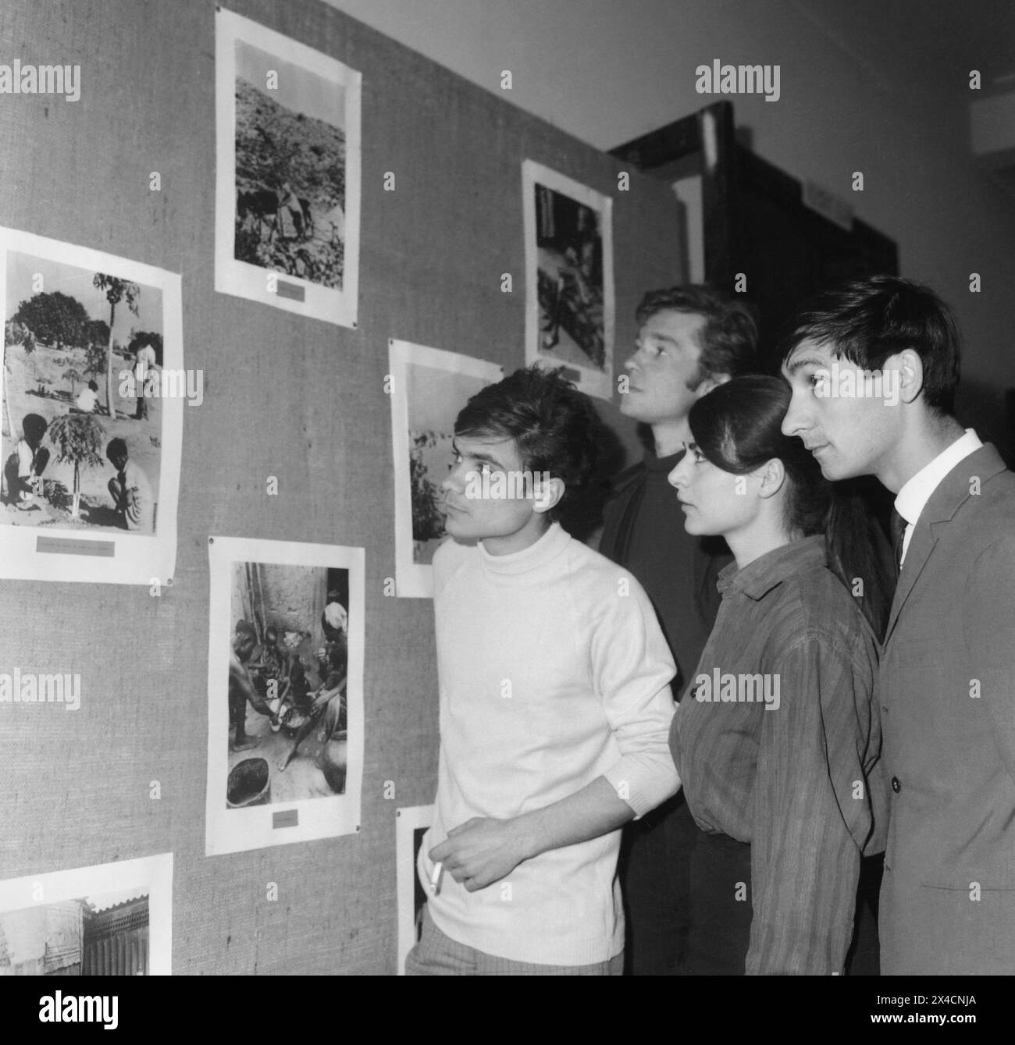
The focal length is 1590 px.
Q: If I drew a straight line from the young man in white turtleneck sweater at (535, 702) to the woman with dark hair at (778, 694), how long would it be (feet)?
A: Just about 1.1ft.
Q: How far does the young man in white turtleneck sweater at (535, 702) lie from the point of view of this shot (feet)?
A: It's 6.9ft away.
